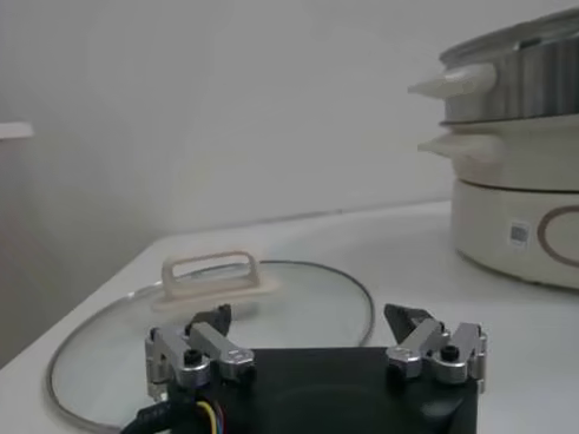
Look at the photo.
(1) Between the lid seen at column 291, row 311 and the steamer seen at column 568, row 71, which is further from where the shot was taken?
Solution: The lid.
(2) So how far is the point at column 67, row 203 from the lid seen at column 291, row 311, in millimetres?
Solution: 537 mm.
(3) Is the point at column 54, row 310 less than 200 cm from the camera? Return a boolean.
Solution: True
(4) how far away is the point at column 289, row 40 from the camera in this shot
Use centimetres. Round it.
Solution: 64 cm.
